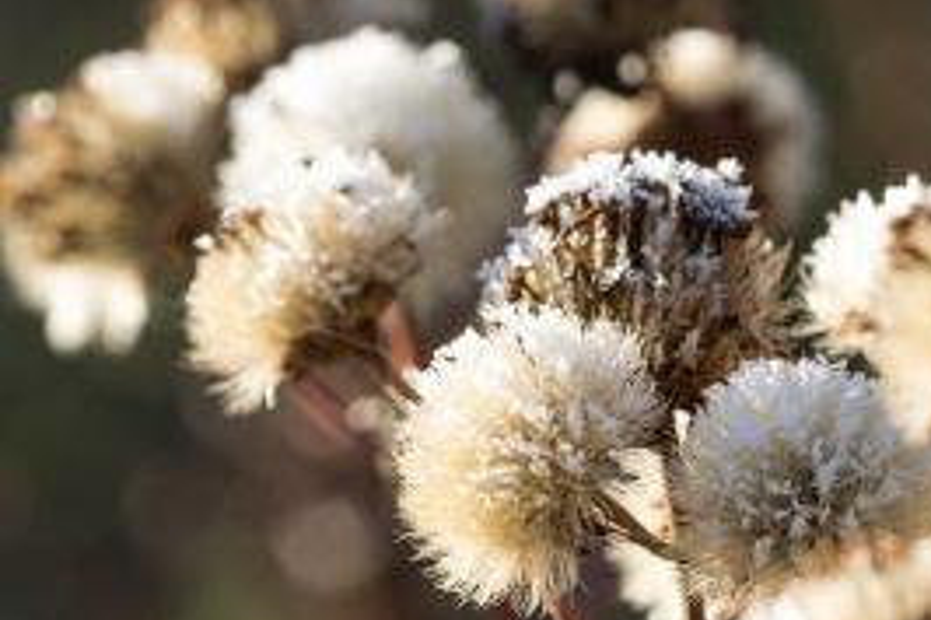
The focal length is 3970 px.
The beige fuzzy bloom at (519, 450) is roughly 1.8 cm across.
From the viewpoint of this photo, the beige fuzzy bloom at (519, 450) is 24.2 cm away.
